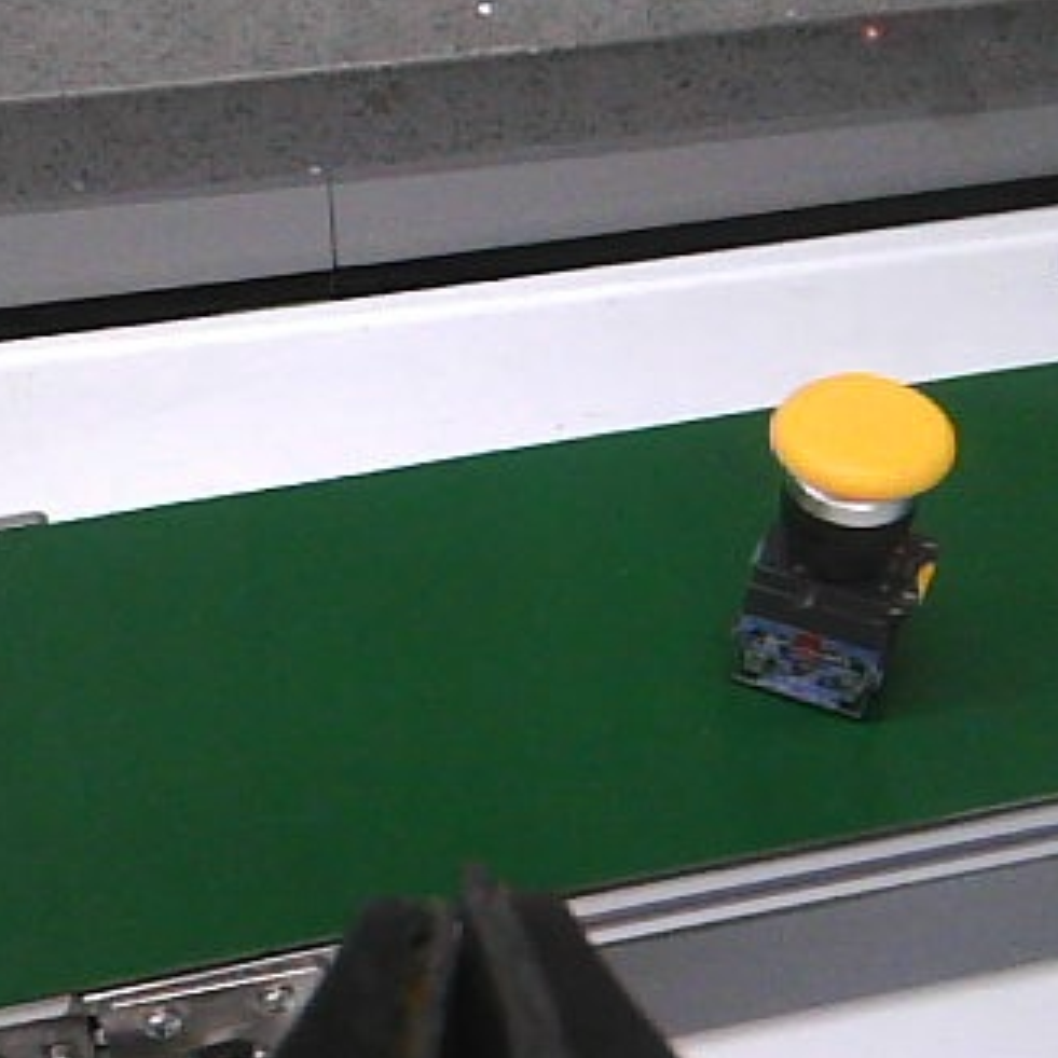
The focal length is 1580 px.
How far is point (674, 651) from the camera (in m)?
0.394
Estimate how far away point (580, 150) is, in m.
0.592
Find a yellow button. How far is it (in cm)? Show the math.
Location: (859, 435)
Edge pixels: (771, 436), (952, 436)
Size in pixels = 952 - 771 = 181 px
Actual size ~ 3.6 cm
Depth = focal length * actual size / size in pixels = 1580 * 3.6 / 181 = 31.4 cm
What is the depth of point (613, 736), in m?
0.376
